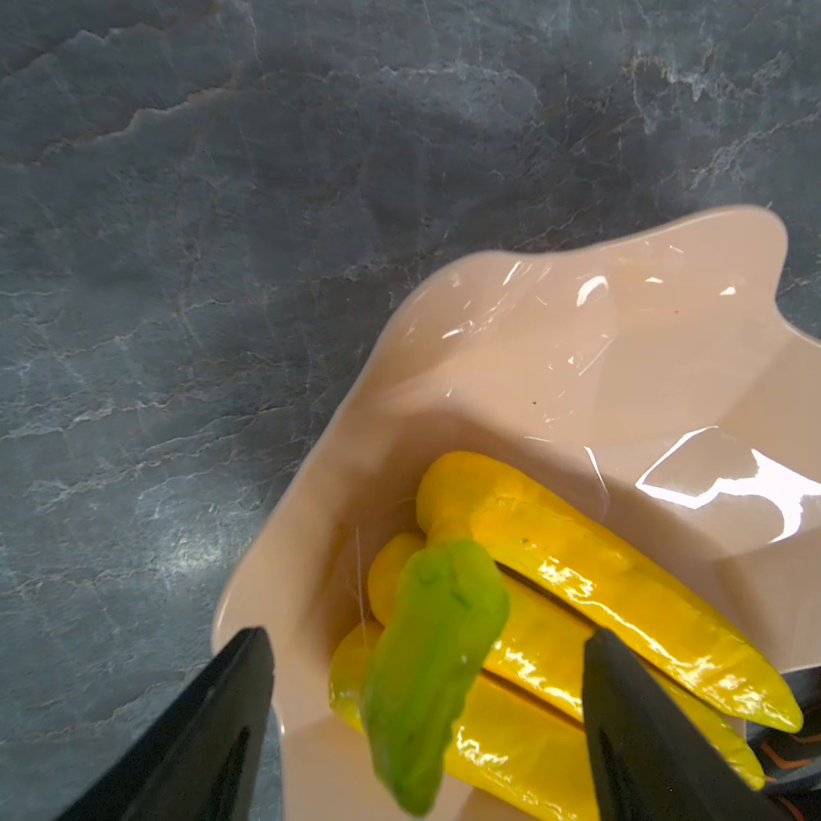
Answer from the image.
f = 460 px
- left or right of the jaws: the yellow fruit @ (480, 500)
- right
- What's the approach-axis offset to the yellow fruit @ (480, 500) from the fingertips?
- 66 millimeters
